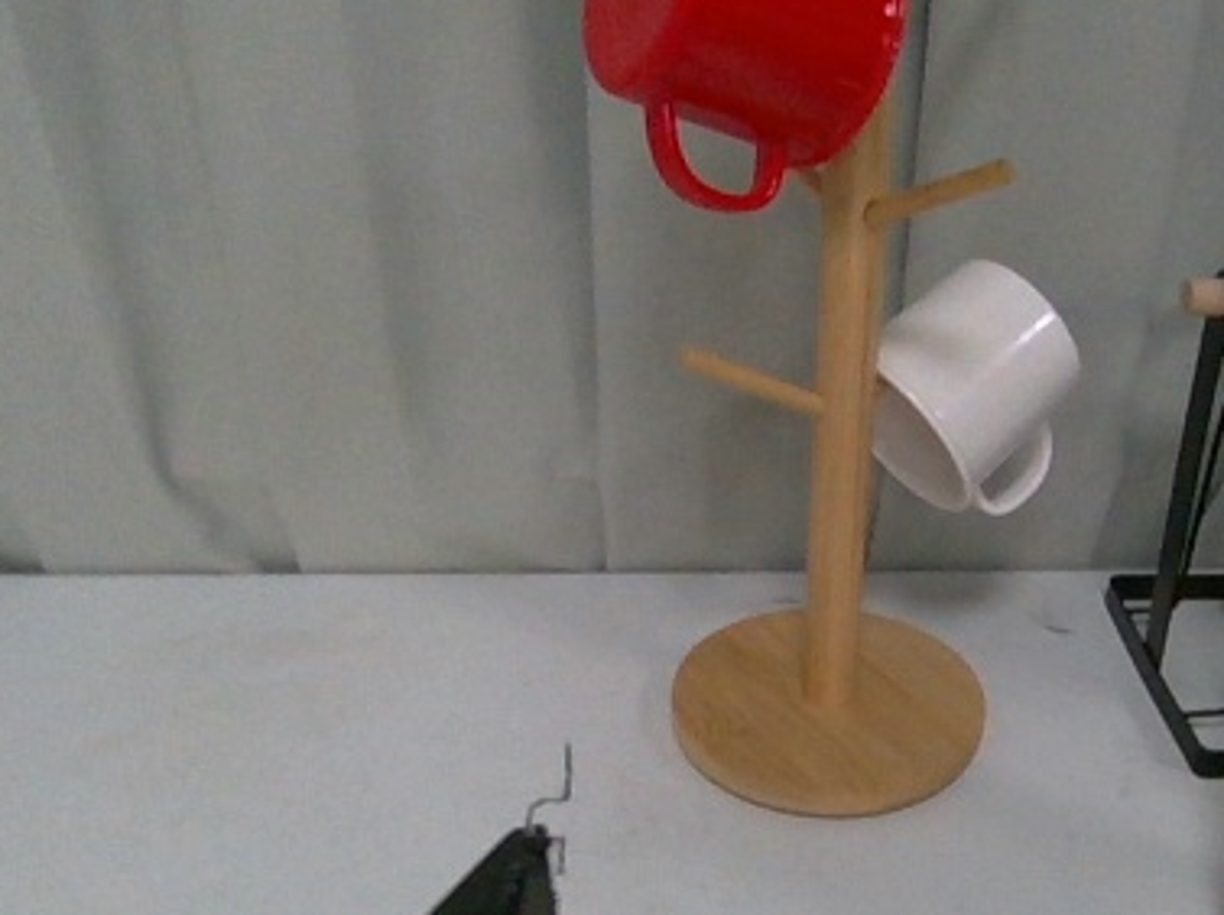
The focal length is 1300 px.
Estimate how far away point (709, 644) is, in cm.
54.6
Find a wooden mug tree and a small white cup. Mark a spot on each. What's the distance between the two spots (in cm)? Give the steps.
Wooden mug tree: at (826, 708), depth ~ 51.2 cm
Small white cup: at (975, 361), depth ~ 45.0 cm
Offset in the image plane ~ 13.6 cm
Depth offset = 51.2 - 45.0 = 6.2 cm
Distance = sqrt(offset in the image plane**2 + depth offset**2) = sqrt(13.6**2 + 6.2**2) = 14.9 cm
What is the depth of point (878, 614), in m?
0.57
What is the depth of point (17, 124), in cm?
46.3
